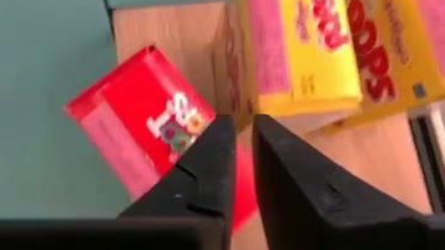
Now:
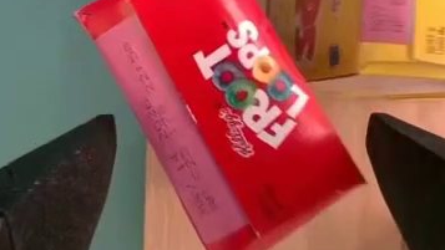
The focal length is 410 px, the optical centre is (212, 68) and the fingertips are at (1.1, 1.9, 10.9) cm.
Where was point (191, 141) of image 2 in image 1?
[152, 179]
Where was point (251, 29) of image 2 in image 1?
[182, 98]
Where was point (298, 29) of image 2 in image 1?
[231, 89]
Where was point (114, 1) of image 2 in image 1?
[89, 95]
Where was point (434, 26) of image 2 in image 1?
[304, 76]
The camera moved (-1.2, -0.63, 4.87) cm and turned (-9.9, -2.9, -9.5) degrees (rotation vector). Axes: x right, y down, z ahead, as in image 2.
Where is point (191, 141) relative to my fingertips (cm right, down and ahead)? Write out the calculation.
In image 1: (152, 179)
Lens distortion: small
Without the rotation = (152, 179) rotated by (9.9, 2.9, 9.5) degrees = (163, 96)
Disparity in y = 96 − 141 = -45 px
Pixels from centre = 96 − 68 = 28 px
Depth = (focal length × move down − pixels from centre × move ahead) / disparity = (410 × (-0.63) − 28 × 4.87) / (-45) = (-258.3 − 136.36) / (-45) = -394.66 / (-45) = 8.8 cm
Right of the camera = (x − centre x) × depth / focal length = (191 − 212) × 8.8 / 410 = -0.5 cm
Down from the camera = (y − centre y) × depth / focal length = (141 − 68) × 8.8 / 410 = 1.6 cm
Offset = (right, down, depth) − fingertips = (-0.5, 1.6, 8.8) − (1.1, 1.9, 10.9) = (-1.6, -0.3, -2.1) cm
Between the fingers? maybe
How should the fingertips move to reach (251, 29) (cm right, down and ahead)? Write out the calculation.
In image 1: (182, 98)
Lens distortion: small
Without the rotation = (182, 98) rotated by (9.9, 2.9, 9.5) degrees = (204, 24)
Disparity in x = 204 − 251 = -47 px
Pixels from centre = 204 − 212 = -8 px
Depth = (focal length × move right − pixels from centre × move ahead) / disparity = (410 × (-1.2) − (-8) × 4.87) / (-47) = (-492 − (-38.96)) / (-47) = -453.04 / (-47) = 9.6 cm
Right of the camera = (x − centre x) × depth / focal length = (251 − 212) × 9.6 / 410 = 0.9 cm
Down from the camera = (y − centre y) × depth / focal length = (29 − 68) × 9.6 / 410 = -0.9 cm
Offset = (right, down, depth) − fingertips = (0.9, -0.9, 9.6) − (1.1, 1.9, 10.9) = (-0.2, -2.8, -1.3) cm
Between the fingers? no
